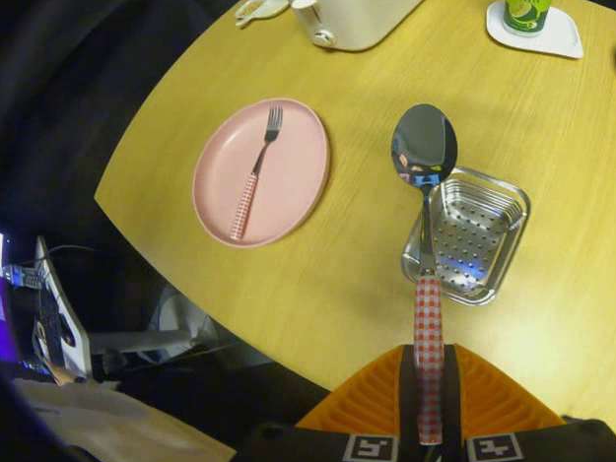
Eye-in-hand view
How far is the point at (298,366) from where the picture was taken?
Answer: 33.7 cm
Distance of the round pink plate near (297,172) from the lens?
Answer: 38.1 cm
I want to know how far the perforated metal cutlery holder near (484,236) is from the camera.
Answer: 27.4 cm
